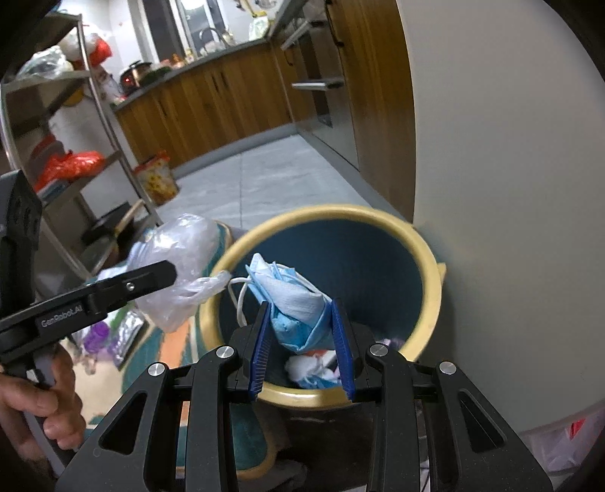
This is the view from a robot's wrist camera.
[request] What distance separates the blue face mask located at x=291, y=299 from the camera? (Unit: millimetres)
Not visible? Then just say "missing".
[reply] 117 mm
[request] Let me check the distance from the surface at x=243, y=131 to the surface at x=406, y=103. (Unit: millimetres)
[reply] 1420 mm
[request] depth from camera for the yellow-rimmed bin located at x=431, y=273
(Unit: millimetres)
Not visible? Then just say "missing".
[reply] 200 mm
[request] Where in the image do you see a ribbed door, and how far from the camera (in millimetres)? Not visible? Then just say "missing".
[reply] missing
